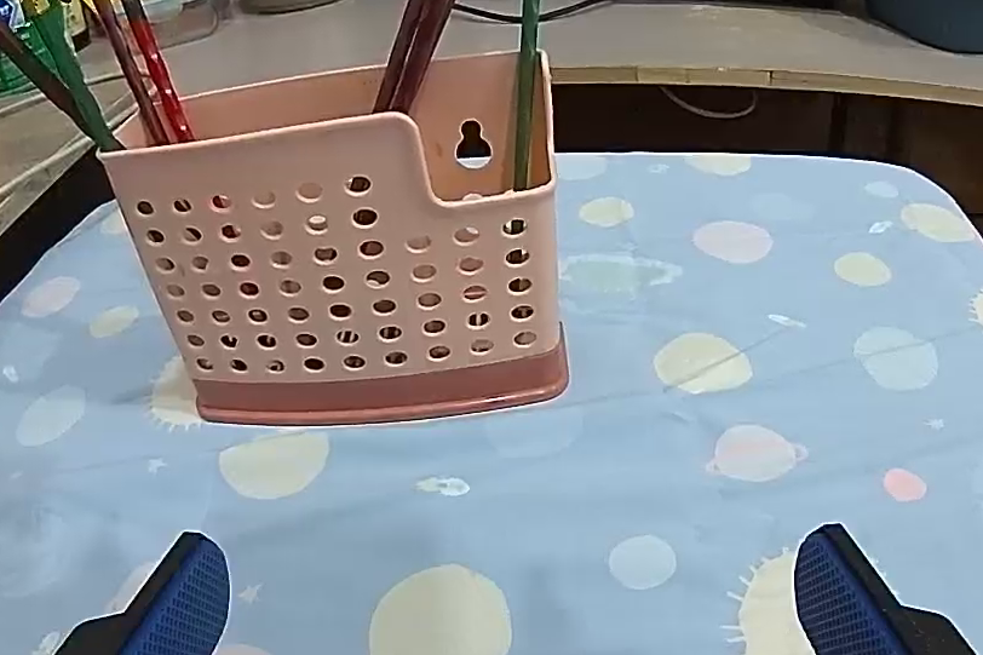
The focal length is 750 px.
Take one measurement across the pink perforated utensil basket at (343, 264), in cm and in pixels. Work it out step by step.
Real span ≈ 15.9 cm
Edges: (319, 73), (365, 422)
Apparent span = √((365 - 319)² + (422 - 73)²) = 352 px
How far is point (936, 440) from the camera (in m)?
0.30
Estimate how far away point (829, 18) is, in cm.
71.3
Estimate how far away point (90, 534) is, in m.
0.30
